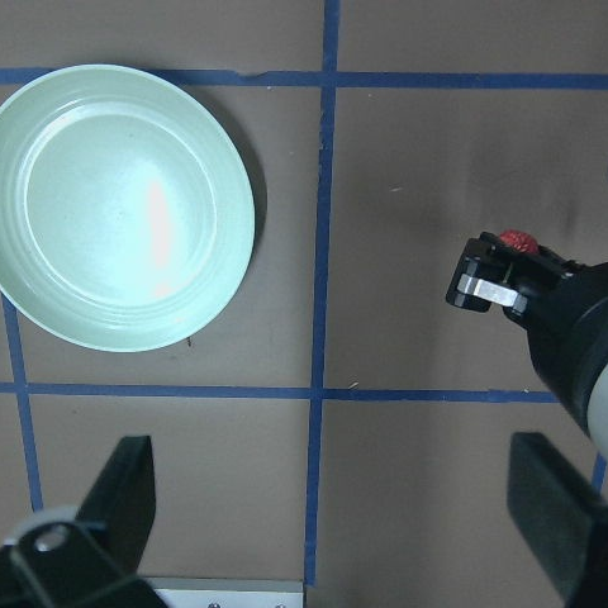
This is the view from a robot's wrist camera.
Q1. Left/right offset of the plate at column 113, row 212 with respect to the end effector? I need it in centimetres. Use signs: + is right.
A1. -14.2

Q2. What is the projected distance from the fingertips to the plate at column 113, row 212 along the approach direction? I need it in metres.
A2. 0.275

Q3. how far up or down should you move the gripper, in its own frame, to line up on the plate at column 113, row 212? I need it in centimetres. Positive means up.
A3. 4.7

